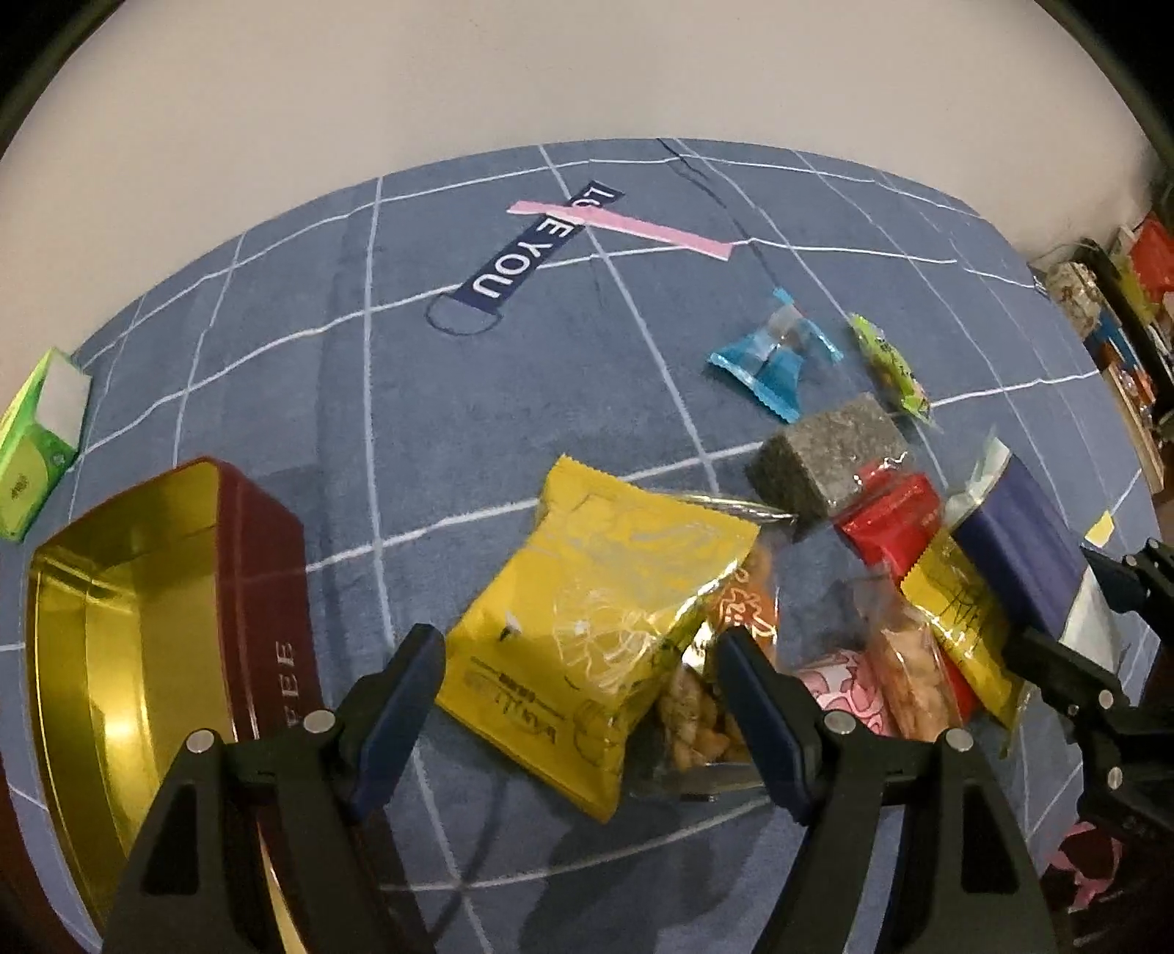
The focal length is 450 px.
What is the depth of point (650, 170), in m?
0.253
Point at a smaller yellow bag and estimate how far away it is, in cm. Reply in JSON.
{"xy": [943, 584], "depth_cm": 12.5}
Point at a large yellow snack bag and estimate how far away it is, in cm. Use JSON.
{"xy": [560, 657], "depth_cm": 11.3}
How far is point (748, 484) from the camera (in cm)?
16.2
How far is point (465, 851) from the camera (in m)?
0.111
